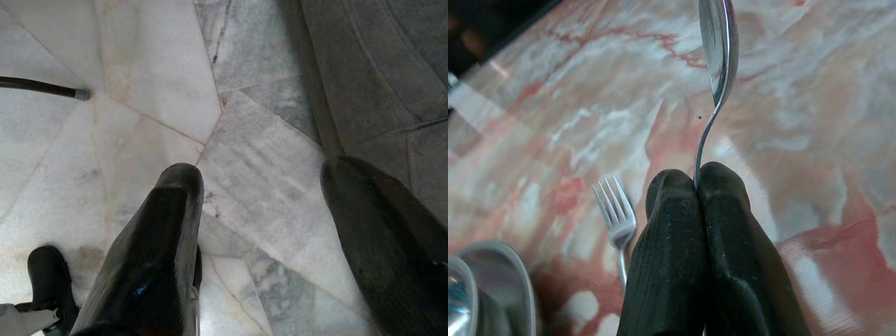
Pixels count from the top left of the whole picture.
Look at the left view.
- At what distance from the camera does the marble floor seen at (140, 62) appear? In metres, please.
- 0.685 m
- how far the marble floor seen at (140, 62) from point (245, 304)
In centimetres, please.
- 62.7 cm
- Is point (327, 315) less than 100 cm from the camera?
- Yes
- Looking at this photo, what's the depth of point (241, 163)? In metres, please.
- 0.676 m
